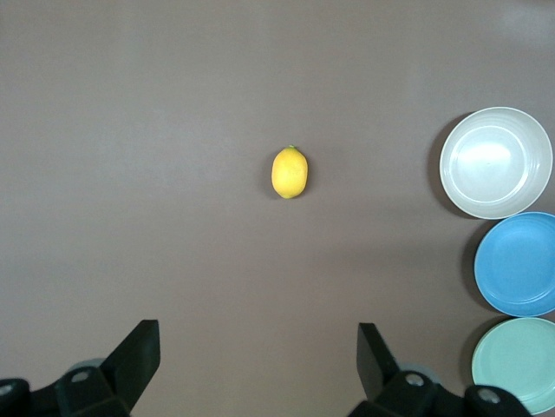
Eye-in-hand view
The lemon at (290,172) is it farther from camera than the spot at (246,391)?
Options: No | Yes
No
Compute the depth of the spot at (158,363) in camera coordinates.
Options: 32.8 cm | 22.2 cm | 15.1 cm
15.1 cm
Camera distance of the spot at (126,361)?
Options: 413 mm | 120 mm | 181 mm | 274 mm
120 mm
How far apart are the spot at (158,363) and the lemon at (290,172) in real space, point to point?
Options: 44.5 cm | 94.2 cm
44.5 cm
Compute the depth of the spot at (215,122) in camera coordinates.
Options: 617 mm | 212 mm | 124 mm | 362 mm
617 mm
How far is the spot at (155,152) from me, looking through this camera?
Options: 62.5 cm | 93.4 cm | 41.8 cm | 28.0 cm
62.5 cm
